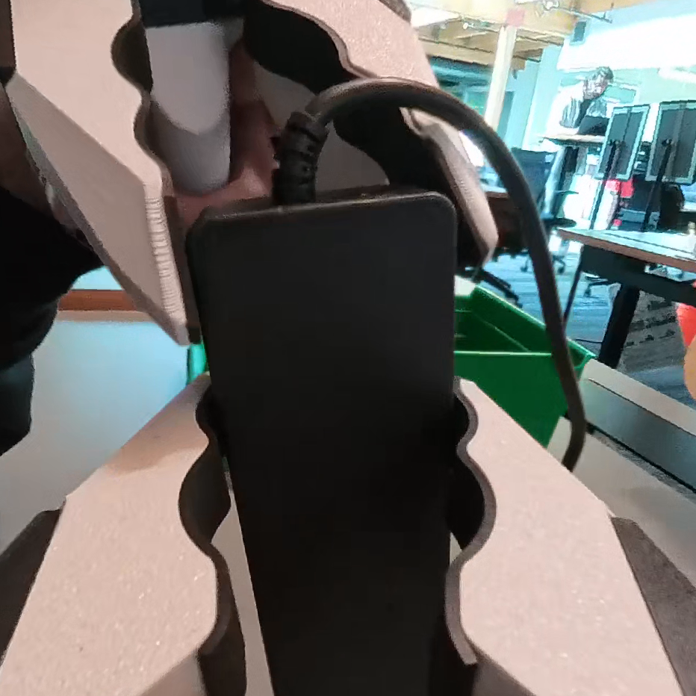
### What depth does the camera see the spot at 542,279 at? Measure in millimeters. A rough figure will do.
138 millimeters.

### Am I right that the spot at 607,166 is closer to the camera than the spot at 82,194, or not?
No.

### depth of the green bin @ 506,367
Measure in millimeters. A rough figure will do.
435 millimeters.

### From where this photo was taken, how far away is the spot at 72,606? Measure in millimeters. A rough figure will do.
71 millimeters.

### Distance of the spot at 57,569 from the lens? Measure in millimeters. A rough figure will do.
76 millimeters.

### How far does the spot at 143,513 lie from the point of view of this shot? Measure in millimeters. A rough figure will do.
87 millimeters.

